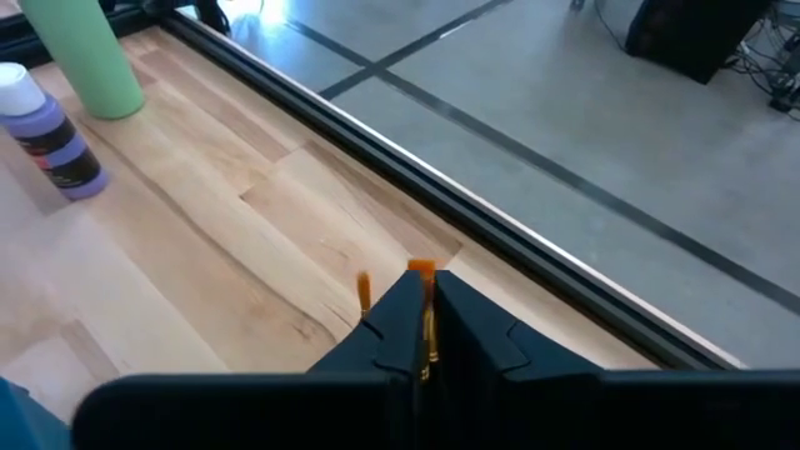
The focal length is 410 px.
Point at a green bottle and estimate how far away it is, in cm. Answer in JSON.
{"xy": [68, 20], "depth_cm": 30.6}
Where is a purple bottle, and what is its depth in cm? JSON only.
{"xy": [34, 119], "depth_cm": 26.1}
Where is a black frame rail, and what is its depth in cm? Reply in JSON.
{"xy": [590, 295], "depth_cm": 27.9}
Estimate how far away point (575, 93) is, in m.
1.95
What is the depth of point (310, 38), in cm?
207.8
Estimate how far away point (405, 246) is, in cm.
31.0
